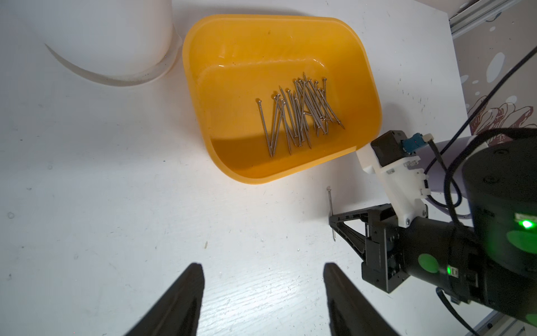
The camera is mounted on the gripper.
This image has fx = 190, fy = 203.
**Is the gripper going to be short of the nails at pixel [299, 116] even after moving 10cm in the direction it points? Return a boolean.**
true

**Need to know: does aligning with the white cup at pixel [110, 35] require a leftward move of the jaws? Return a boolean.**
true

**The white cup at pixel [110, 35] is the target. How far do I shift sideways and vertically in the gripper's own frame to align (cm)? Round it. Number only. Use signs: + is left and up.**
[11, 10]

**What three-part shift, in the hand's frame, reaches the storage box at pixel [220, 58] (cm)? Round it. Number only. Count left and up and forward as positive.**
[6, 9, 21]

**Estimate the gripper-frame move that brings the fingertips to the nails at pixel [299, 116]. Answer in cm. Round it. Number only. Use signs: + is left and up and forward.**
[-5, 2, 22]

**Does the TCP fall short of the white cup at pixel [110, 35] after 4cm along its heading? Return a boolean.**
true

